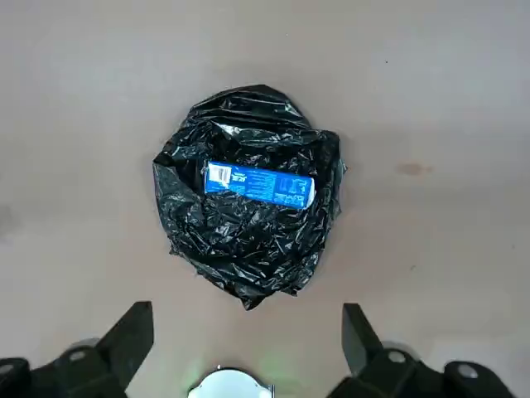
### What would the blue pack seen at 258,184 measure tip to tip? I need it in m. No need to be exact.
0.19 m

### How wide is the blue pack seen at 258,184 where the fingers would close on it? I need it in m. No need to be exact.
0.05 m

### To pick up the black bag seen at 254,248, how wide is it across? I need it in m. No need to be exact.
0.33 m

